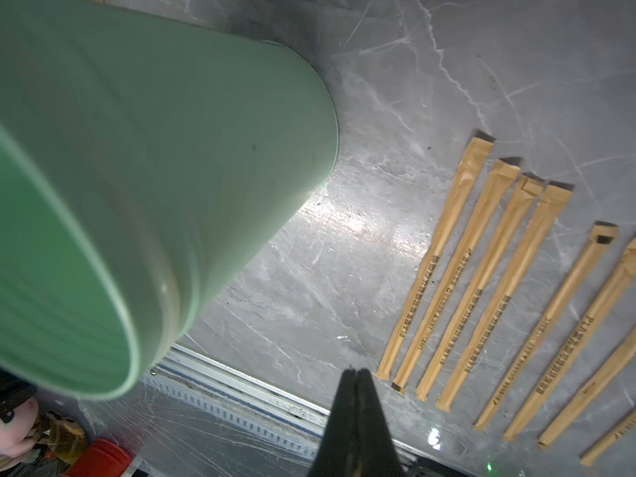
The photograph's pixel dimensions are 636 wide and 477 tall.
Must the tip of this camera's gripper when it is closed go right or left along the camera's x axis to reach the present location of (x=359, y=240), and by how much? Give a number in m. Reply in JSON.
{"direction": "right", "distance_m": 0.023}

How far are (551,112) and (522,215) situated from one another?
0.059 m

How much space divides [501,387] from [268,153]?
0.917 feet

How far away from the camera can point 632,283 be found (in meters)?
0.159

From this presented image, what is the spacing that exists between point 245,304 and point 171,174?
9.69 inches

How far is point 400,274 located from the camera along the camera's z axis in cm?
21.8

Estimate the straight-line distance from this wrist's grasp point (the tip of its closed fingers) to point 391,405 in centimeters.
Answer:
25.2

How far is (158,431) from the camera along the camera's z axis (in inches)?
20.91

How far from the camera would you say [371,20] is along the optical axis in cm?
14.8

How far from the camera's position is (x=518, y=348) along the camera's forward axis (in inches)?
8.36

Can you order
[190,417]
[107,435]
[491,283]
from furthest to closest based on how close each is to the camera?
[107,435], [190,417], [491,283]

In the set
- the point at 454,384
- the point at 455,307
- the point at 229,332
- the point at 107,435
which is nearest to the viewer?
the point at 455,307

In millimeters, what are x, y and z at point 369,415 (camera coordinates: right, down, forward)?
(14, 44, 71)

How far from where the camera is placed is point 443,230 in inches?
7.33

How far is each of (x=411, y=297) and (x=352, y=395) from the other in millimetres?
161

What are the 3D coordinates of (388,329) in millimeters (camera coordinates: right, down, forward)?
(69, 80, 250)

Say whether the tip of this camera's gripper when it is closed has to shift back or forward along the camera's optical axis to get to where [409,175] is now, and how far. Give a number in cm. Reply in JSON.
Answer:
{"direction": "forward", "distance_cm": 8.4}

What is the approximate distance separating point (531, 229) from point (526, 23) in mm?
114

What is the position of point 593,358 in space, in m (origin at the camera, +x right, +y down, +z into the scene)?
(0.224, 0.091, 0.194)

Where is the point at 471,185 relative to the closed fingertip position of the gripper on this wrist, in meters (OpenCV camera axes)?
(0.089, -0.081, 0.068)

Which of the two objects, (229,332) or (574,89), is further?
(229,332)

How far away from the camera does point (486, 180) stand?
16.4 cm

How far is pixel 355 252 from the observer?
0.223 m

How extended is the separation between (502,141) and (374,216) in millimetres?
95

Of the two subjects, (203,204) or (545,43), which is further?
(545,43)

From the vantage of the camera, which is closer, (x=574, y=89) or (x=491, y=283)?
(x=574, y=89)

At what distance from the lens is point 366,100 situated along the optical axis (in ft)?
0.551
